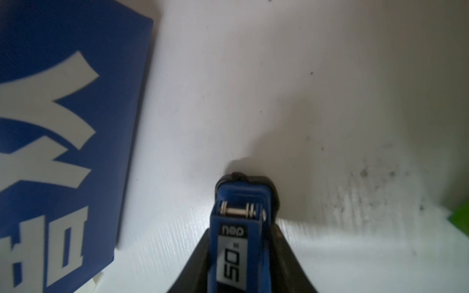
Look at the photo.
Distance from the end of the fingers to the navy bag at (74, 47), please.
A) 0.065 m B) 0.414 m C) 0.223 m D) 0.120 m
D
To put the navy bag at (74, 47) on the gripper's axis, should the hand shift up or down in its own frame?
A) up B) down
A
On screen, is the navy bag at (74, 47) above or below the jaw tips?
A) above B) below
A
